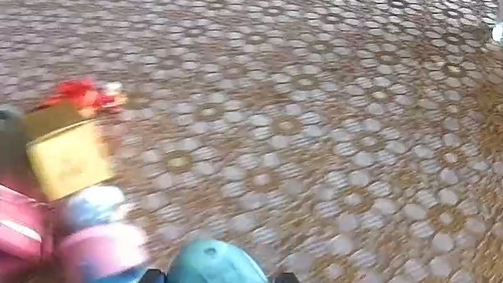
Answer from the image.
**Question:** Give me a length estimate for the pink cup at x=99, y=251. Use meters.
**Answer:** 0.040 metres

**Question:** What's the camera's distance to the pink cup at x=99, y=251? Use meters.
**Answer:** 0.201 metres

